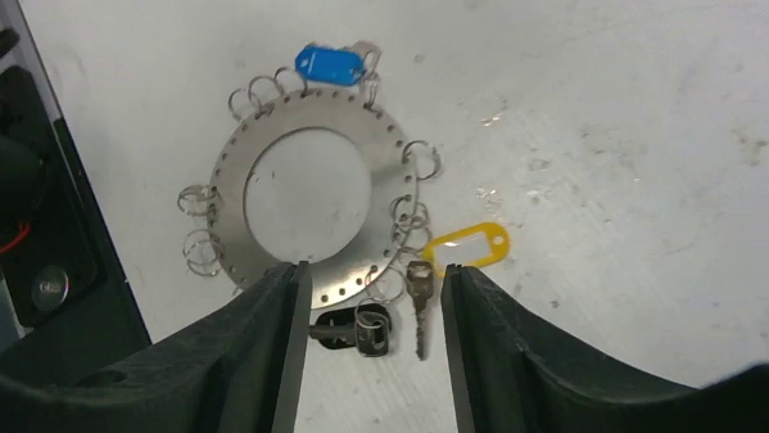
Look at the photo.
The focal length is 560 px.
Should someone who says the black base rail seen at (40, 193) appears left of the gripper in the wrist camera view be corrected?
no
If the photo were rotated 180 degrees, which side of the silver key seen at (419, 302) would the black base rail seen at (40, 193) be on, left or right?
right
If the screen darkens row by row starting at the top, which of the blue-tagged key seen at (328, 63) or the silver key seen at (419, 302) goes dark first?
the blue-tagged key
With pixel x growing to the right, is the gripper's x-coordinate smaller or larger than the yellow tag seen at (466, 246)'s in the camera image?
smaller
If the yellow tag seen at (466, 246) were removed, would the number of items to the left of the gripper, from the camera's view, go down?
no
